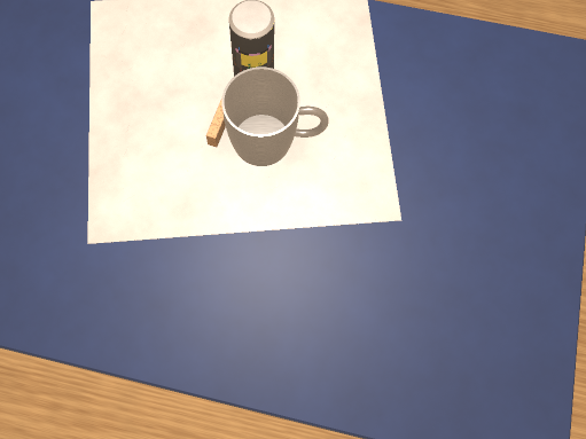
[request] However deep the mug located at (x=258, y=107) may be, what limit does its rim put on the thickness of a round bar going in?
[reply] ~8 centimeters
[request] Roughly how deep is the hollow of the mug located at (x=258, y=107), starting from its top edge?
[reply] ~10 centimeters
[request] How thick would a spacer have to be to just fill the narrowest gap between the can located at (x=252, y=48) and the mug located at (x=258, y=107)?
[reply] ~2 centimeters
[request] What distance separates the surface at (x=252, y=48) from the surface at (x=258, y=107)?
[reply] ~9 centimeters
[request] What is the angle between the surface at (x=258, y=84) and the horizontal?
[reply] ~88 deg
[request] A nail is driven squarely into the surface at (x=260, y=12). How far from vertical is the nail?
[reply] ~1 deg
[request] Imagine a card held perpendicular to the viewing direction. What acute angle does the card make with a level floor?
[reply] ~18 deg
